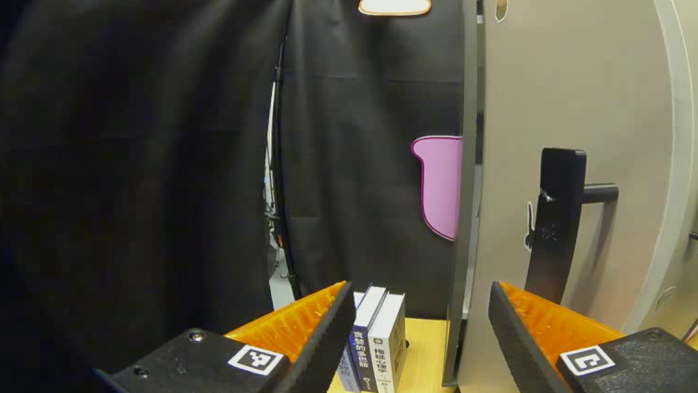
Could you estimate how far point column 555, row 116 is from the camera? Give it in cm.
15.7 centimetres.
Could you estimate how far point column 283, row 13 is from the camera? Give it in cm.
59.7 centimetres.
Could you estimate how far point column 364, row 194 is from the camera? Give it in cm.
72.8 centimetres.
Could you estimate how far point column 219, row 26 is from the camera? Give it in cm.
46.8 centimetres.
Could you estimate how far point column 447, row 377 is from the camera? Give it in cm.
41.2 centimetres.
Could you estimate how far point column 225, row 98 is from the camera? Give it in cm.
55.3 centimetres.
